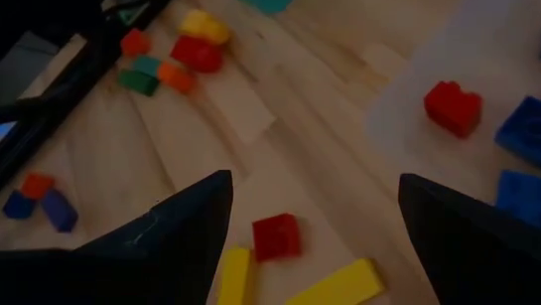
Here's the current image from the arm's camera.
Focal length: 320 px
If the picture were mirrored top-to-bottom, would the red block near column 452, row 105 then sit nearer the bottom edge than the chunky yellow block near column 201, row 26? no
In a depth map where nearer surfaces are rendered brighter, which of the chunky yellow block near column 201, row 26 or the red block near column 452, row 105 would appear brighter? the red block
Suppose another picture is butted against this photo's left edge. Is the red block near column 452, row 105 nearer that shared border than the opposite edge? no
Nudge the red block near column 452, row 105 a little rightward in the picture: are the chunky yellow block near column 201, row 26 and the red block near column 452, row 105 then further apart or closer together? further apart
